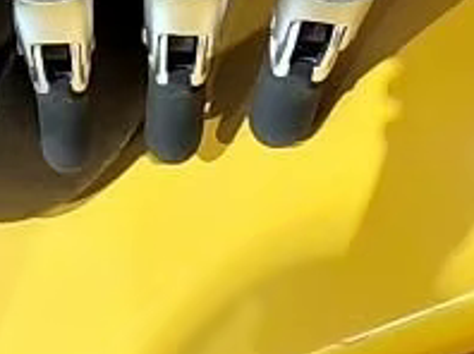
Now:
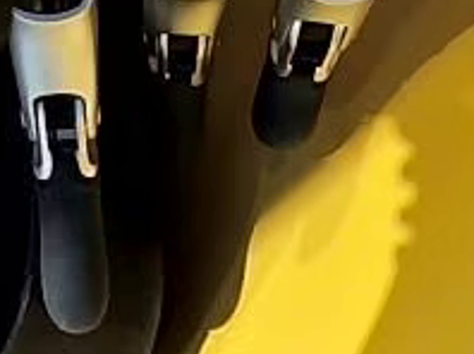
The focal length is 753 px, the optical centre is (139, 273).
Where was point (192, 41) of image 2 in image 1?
on the gripper
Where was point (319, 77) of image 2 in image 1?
on the gripper
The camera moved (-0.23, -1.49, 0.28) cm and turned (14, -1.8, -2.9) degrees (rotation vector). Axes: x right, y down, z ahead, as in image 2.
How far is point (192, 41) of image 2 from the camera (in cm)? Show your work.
Same point in image 1: it moves with the camera, so can't triangulate
Depth by eye ≈ 14.8 cm
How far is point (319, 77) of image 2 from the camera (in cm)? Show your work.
Same point in image 1: it moves with the camera, so can't triangulate
Depth by eye ≈ 14.0 cm
